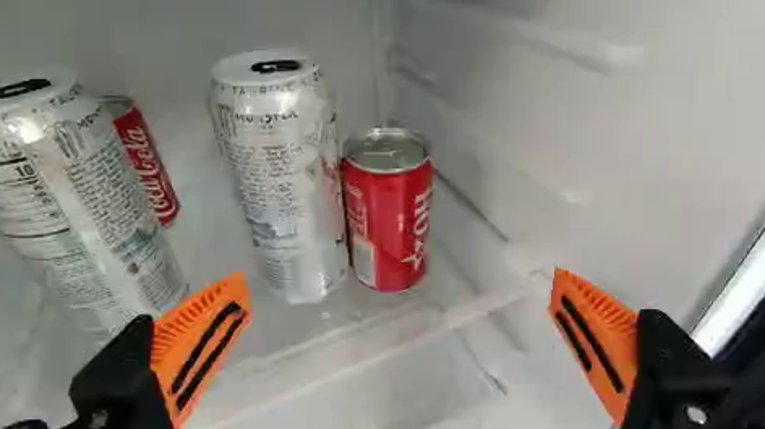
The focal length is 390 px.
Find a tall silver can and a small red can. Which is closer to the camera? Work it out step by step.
Tall silver can: at (271, 102), depth ~ 18.5 cm
Small red can: at (130, 122), depth ~ 28.6 cm
Comparison: 18.5 < 28.6
Closer: tall silver can
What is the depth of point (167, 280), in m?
0.241
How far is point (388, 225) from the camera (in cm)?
23.5
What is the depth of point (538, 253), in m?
0.283
